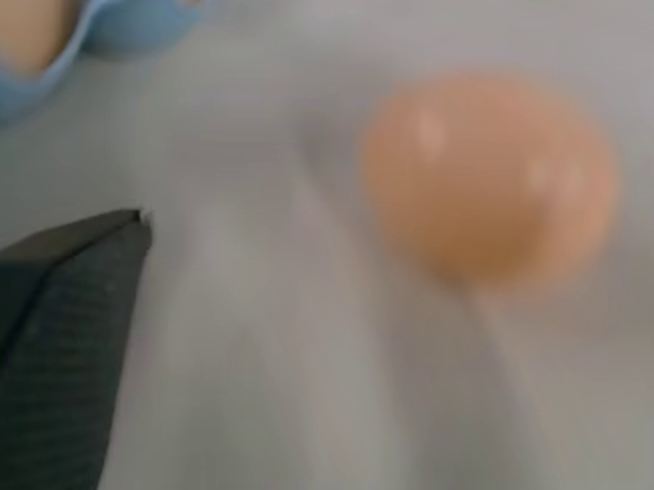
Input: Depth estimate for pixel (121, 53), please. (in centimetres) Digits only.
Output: 21.2
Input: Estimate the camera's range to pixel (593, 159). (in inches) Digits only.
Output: 5.8
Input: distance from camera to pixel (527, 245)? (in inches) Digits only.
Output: 5.8
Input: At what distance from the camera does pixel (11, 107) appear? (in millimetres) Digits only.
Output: 171
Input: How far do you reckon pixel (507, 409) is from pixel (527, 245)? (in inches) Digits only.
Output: 1.2
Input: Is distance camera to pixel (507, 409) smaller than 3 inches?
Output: nope
